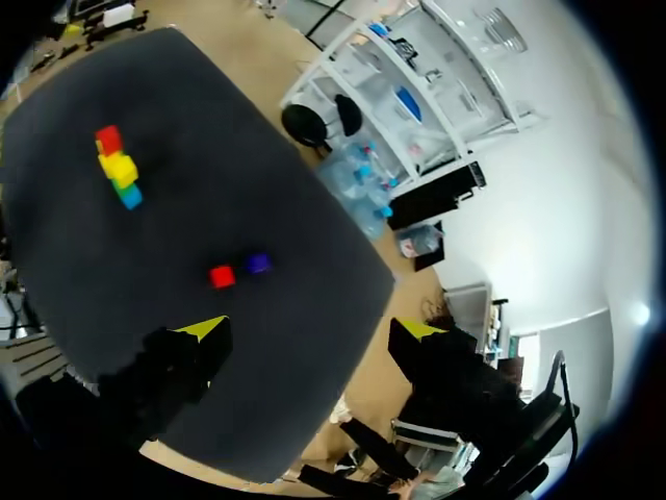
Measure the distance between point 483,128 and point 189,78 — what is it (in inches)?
74.13

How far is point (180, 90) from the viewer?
0.351m

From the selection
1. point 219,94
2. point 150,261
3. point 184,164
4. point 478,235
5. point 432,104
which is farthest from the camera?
point 478,235

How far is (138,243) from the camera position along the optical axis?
0.269 meters

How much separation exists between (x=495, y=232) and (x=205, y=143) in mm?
2326

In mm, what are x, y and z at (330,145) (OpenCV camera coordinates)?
(83, -655, 1384)

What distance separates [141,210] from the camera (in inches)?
11.00

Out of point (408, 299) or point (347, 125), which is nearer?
point (347, 125)

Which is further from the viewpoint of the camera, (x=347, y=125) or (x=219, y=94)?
(x=347, y=125)

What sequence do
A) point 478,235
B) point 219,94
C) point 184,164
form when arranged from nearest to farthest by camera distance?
point 184,164
point 219,94
point 478,235

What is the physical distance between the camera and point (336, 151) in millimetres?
1373

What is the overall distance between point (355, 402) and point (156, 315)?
160.3 centimetres

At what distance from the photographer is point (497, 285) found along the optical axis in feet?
6.094

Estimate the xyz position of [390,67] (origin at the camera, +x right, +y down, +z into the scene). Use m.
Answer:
(0.561, -1.353, 1.227)

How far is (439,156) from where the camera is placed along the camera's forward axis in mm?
1555

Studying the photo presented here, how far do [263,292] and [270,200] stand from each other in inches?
7.33

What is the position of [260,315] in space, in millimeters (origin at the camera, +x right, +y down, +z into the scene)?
(-103, 131, 372)

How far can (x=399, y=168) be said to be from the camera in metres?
1.633

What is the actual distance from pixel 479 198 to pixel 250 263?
205.2 cm

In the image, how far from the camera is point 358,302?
52.2 cm

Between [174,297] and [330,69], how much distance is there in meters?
1.585

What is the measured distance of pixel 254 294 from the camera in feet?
1.233

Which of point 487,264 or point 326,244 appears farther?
point 487,264
